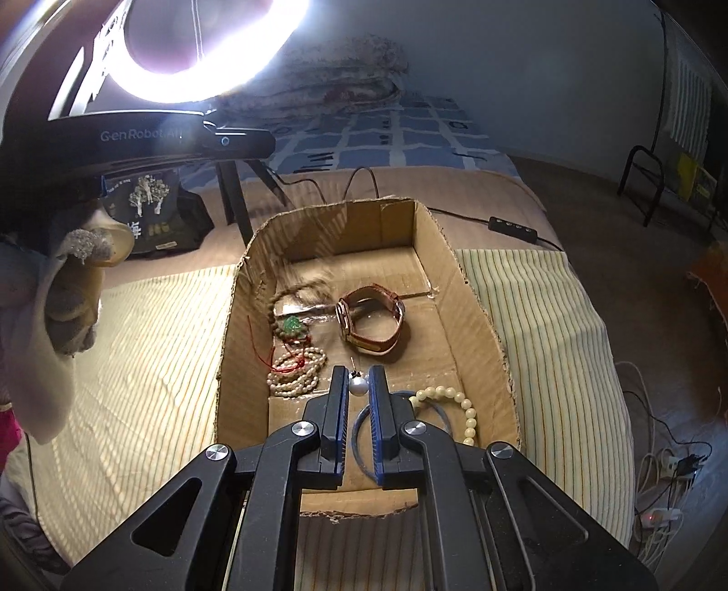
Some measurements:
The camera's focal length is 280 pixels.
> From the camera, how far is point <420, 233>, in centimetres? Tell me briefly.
Somewhere near 27.6 cm.
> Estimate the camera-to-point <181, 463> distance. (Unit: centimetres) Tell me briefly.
17.6 cm, roughly.
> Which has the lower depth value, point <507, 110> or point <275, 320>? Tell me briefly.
Pretty sure it's point <275, 320>.
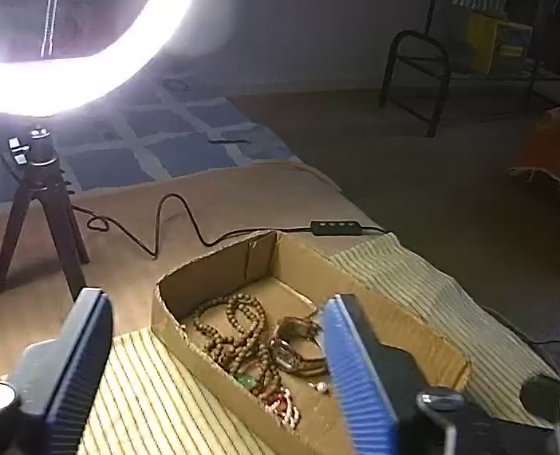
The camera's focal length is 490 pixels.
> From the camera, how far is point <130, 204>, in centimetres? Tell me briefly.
Somewhere near 64.1 cm.
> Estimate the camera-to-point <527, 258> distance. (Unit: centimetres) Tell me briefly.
131.2 cm, roughly.
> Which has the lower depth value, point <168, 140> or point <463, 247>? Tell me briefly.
Pretty sure it's point <168, 140>.
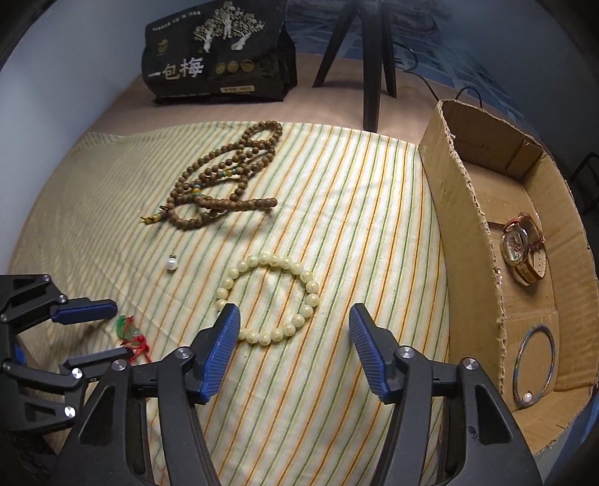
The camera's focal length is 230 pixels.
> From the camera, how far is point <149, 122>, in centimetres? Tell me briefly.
Somewhere near 25.1 cm.
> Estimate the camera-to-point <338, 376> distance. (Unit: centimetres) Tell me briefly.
11.6 cm, roughly.
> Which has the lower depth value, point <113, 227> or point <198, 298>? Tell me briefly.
Pretty sure it's point <198, 298>.
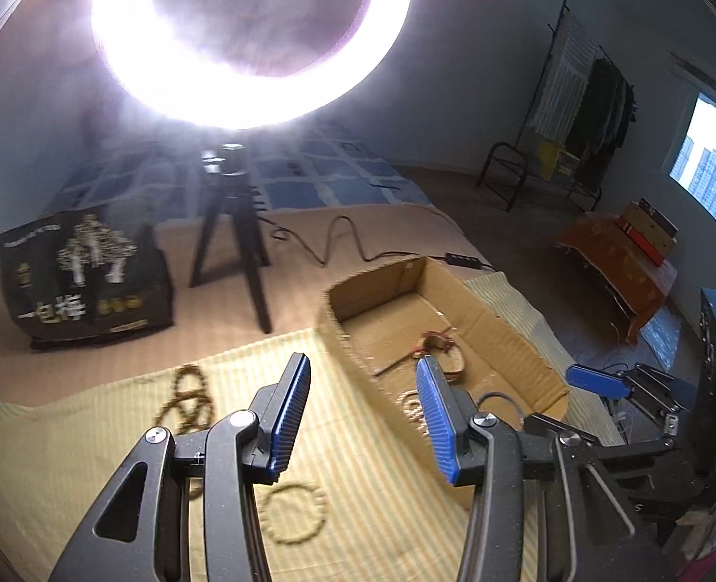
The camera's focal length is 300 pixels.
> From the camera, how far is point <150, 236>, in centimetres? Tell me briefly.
Somewhere near 24.0 cm.
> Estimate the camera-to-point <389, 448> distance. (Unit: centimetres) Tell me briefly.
25.1 cm, roughly.
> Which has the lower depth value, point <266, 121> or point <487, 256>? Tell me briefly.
Pretty sure it's point <266, 121>.
